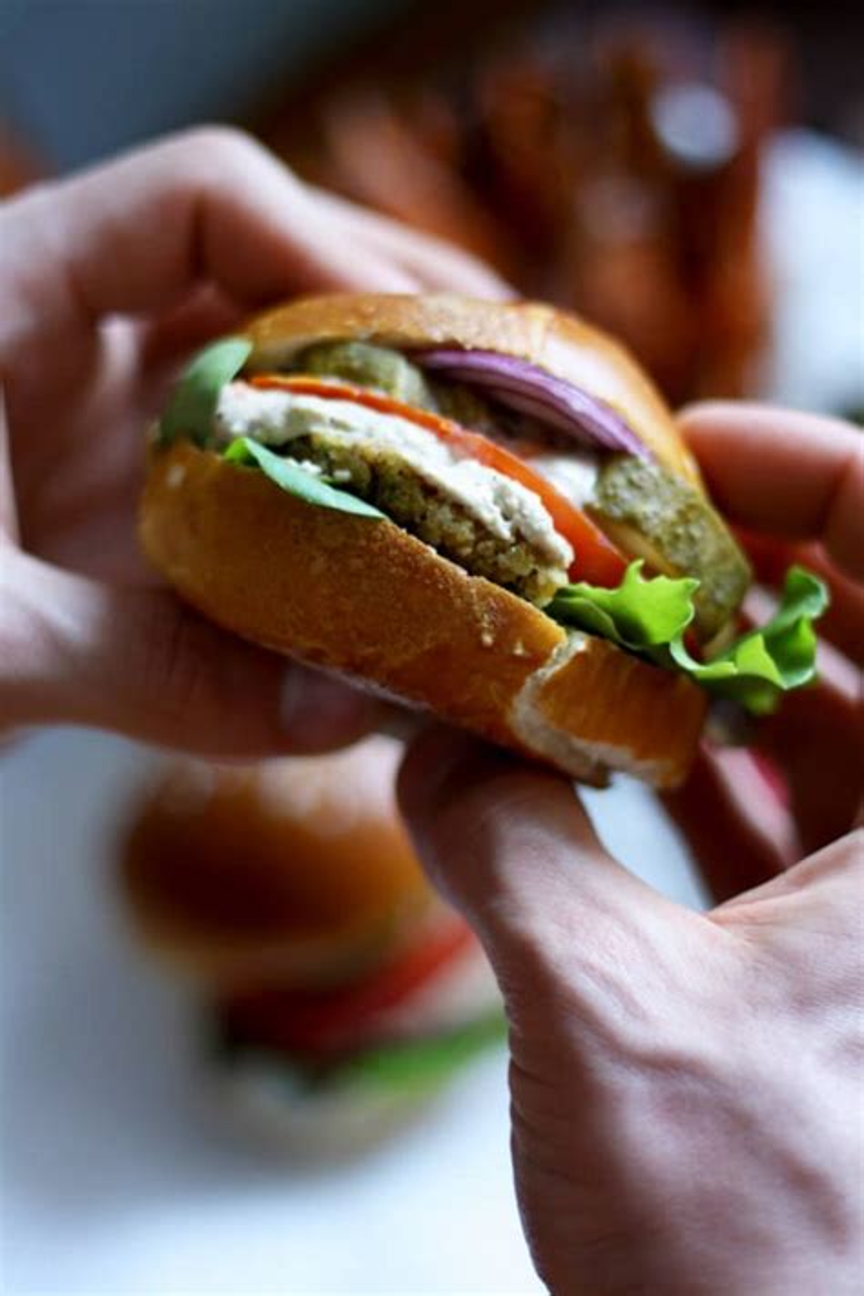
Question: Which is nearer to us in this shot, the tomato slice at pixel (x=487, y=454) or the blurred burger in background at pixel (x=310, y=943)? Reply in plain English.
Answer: Looks like the tomato slice.

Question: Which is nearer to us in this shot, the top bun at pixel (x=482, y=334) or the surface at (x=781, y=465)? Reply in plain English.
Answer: Looks like the top bun at pixel (x=482, y=334).

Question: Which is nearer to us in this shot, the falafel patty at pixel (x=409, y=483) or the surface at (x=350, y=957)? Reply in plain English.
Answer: Looks like the falafel patty at pixel (x=409, y=483).

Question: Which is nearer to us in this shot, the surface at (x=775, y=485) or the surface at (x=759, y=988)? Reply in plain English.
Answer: Looks like the surface at (x=759, y=988).

